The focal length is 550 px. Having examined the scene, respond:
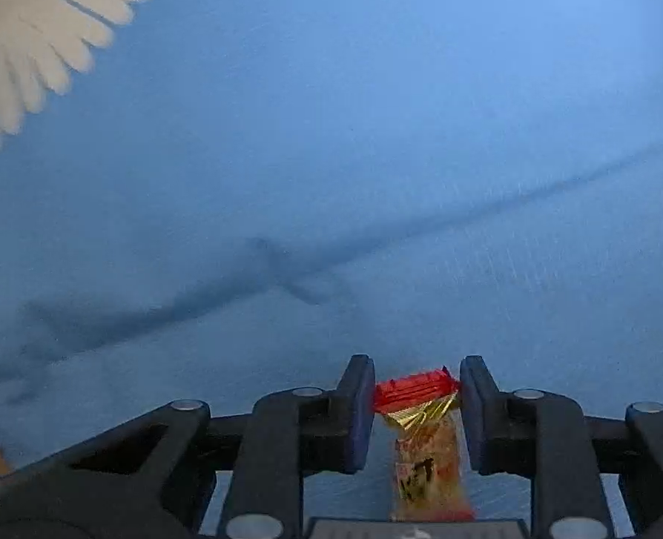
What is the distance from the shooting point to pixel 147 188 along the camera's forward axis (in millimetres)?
207

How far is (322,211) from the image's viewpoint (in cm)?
20.2

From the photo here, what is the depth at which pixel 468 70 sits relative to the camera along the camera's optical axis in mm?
211

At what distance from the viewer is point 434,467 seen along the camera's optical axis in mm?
141

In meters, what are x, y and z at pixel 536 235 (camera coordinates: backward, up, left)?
(-0.197, 0.013, -0.077)

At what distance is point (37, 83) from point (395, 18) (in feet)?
0.545

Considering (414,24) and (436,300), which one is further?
(414,24)

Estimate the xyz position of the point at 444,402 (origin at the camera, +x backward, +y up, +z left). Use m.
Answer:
(-0.139, -0.035, -0.029)

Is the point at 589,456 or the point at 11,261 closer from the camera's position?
the point at 589,456

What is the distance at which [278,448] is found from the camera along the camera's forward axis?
0.272ft

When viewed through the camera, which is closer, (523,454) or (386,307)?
(523,454)

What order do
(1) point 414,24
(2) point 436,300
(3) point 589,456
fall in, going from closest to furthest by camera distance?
(3) point 589,456
(2) point 436,300
(1) point 414,24

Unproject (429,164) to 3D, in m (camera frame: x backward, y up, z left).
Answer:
(-0.204, 0.040, -0.037)

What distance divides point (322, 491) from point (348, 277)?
0.077m

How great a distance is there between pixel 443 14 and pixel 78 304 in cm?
19.3

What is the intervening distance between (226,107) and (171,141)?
0.026 meters

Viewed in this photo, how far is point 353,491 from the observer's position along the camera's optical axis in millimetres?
182

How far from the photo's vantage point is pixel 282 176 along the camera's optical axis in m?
0.206

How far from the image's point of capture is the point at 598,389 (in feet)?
0.608

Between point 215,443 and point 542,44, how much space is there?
0.679 feet

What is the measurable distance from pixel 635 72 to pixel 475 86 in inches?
3.10

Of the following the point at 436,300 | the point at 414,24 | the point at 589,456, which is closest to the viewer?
the point at 589,456

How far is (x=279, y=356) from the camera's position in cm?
19.3
